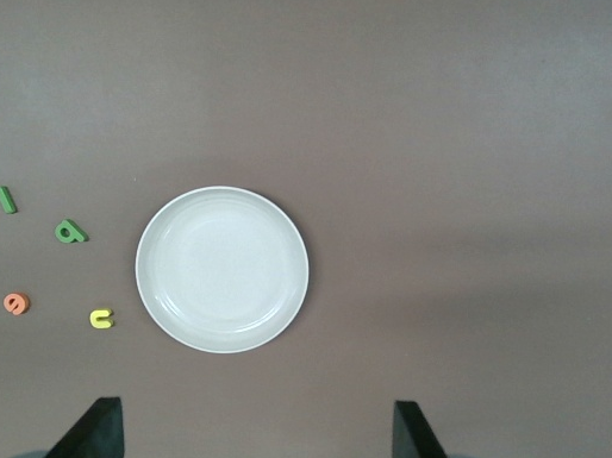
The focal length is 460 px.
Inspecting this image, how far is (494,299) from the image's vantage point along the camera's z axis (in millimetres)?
566

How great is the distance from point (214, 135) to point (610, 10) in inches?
17.89

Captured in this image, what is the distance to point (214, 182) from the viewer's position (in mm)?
534

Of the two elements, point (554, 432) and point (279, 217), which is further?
point (554, 432)

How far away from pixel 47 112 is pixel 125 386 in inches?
13.56

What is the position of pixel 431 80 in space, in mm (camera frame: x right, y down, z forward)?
(140, -166, 522)

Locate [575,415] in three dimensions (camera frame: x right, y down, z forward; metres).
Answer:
(0.350, 0.243, 0.595)

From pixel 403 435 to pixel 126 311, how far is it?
49.4cm

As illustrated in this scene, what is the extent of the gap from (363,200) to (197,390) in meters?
0.318

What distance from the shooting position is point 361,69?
1.698ft

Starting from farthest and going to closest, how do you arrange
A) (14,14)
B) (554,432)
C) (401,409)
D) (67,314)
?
(554,432), (67,314), (14,14), (401,409)

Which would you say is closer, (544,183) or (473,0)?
(473,0)

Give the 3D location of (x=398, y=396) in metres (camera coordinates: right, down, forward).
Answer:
(0.118, 0.215, 0.585)

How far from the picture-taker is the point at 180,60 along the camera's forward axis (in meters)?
0.510

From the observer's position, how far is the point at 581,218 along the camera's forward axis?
1.814ft

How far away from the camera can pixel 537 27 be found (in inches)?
20.31

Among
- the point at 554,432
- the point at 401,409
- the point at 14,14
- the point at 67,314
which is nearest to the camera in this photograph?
the point at 401,409

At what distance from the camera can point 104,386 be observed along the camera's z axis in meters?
0.573

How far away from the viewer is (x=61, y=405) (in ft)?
1.892

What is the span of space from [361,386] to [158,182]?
0.353m

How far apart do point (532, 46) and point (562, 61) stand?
0.038 m

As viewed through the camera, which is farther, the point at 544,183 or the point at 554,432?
the point at 554,432

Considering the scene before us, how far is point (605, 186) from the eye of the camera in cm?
54.8
